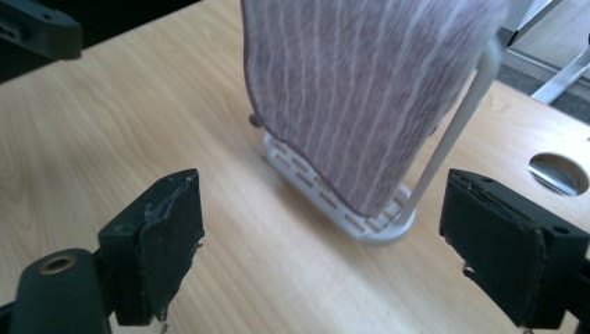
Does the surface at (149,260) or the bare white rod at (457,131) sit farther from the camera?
The farther one is the bare white rod at (457,131).
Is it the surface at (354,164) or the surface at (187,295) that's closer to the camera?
The surface at (354,164), I think.
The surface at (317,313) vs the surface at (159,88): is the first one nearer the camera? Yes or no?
Yes.
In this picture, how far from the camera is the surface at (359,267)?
24.9 cm, roughly.
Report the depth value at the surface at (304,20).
Approximately 17.4 cm.
